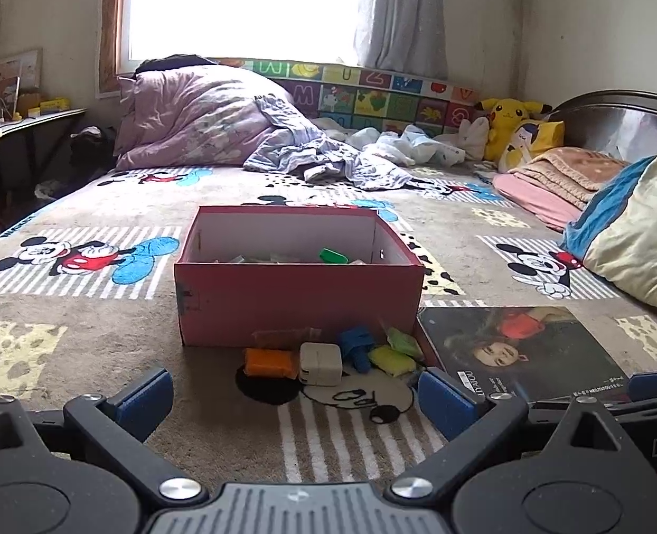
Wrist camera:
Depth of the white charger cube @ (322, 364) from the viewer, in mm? Close to 392 millimeters.
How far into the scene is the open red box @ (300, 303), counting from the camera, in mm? About 420 millimeters.
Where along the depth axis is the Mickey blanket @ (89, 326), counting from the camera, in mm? I'd estimate 422 millimeters.
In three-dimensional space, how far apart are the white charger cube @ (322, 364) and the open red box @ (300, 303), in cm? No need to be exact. They're about 7 centimeters apart.
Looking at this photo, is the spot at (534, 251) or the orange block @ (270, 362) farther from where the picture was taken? Looks like the spot at (534, 251).
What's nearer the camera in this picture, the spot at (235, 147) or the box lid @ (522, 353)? The nearer one is the box lid @ (522, 353).
